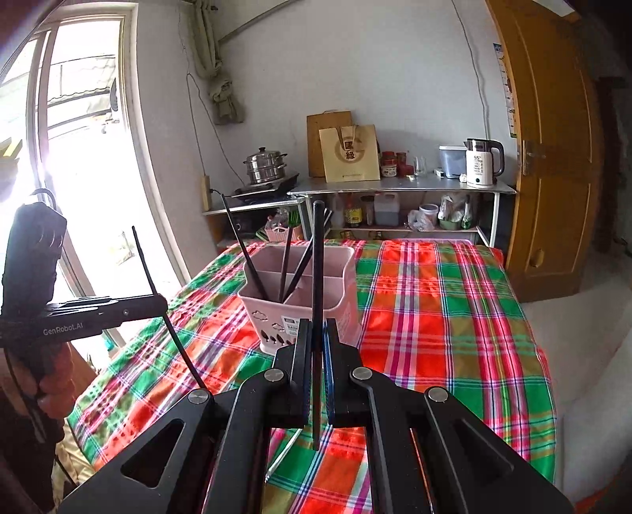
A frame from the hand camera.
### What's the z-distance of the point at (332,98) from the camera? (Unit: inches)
~52.0 inches

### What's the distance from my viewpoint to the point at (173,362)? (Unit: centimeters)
~35.8 centimeters

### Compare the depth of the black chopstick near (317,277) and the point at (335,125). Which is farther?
The point at (335,125)

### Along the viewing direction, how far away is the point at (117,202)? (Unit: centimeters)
~132.3 centimeters

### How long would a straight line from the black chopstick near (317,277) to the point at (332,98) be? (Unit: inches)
~64.5 inches

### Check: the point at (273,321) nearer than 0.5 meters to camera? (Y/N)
Y

